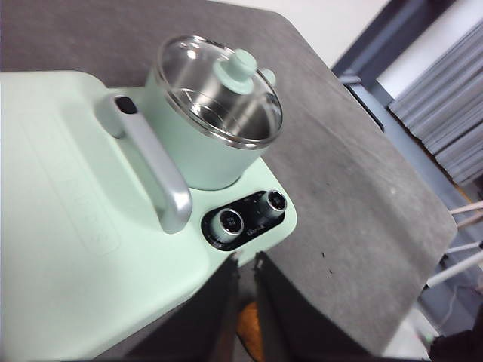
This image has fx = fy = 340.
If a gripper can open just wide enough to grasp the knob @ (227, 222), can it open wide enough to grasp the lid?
no

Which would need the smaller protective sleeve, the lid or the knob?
the knob

